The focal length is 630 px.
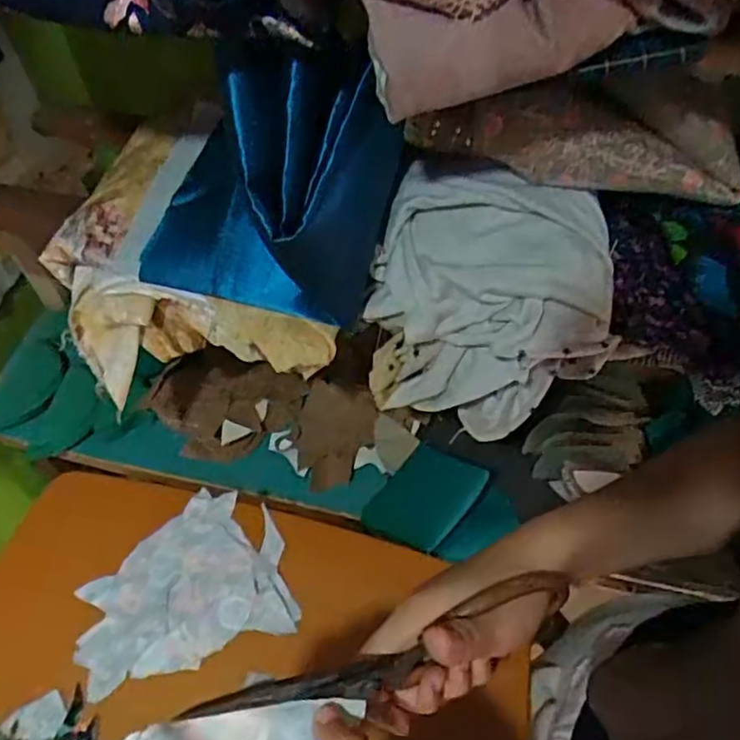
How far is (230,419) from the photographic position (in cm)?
74.8

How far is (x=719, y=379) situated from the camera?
18.68 inches

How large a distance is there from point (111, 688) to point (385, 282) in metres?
0.388

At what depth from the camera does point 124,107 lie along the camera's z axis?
28.67 inches

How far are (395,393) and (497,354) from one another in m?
0.103

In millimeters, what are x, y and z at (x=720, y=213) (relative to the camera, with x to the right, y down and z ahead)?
(267, -119, 479)

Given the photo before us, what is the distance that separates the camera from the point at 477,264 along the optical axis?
45.7 centimetres

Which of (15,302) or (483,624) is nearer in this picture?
(483,624)

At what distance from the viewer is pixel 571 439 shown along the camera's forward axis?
69.4 centimetres

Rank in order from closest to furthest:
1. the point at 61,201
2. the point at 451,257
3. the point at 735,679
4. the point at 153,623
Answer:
the point at 735,679, the point at 451,257, the point at 153,623, the point at 61,201

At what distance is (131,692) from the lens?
50.3 cm

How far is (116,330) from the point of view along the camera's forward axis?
547 mm

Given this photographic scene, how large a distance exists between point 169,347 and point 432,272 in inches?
9.78

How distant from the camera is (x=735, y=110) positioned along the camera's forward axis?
45.6 centimetres

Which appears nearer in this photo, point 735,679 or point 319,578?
point 735,679

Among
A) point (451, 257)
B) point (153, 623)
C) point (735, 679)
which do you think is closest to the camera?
point (735, 679)

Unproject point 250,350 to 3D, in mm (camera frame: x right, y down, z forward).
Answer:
(-101, -17, 537)

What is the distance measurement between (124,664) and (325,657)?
0.529ft

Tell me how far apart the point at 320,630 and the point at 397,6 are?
46.1cm

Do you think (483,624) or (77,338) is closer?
(483,624)

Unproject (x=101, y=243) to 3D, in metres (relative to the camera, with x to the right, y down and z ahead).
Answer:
(-0.216, -0.102, 0.513)

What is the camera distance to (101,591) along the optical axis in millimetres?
548

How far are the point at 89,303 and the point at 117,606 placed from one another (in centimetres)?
25.7
